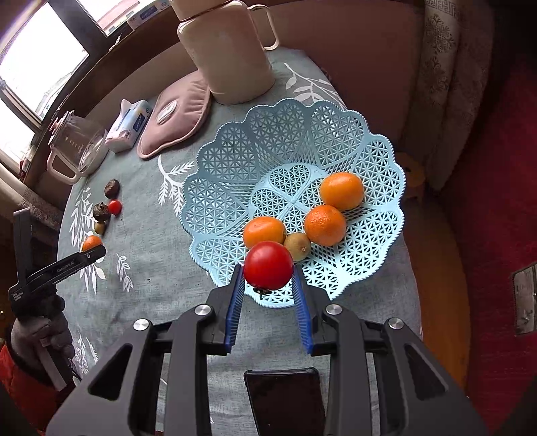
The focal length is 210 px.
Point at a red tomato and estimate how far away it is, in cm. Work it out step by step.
Location: (269, 262)
Opposite edges: (244, 261), (292, 269)
Span in pixels = √((292 − 244)² + (269 − 261)²) = 49 px
Physical span ≈ 2.8 cm
Depth = focal length × physical span ÷ span in pixels = 210 × 2.8 ÷ 49 = 12.0 cm
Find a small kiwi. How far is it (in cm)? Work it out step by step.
Location: (297, 242)
Opposite edges: (291, 233), (305, 257)
Span in pixels = √((305 − 291)² + (257 − 233)²) = 28 px
Physical span ≈ 2.6 cm
Depth = focal length × physical span ÷ span in pixels = 210 × 2.6 ÷ 28 = 19.5 cm
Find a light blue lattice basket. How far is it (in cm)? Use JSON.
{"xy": [267, 164], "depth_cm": 25.0}
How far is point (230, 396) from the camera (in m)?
0.163
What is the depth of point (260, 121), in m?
0.229
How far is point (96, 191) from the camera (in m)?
0.381
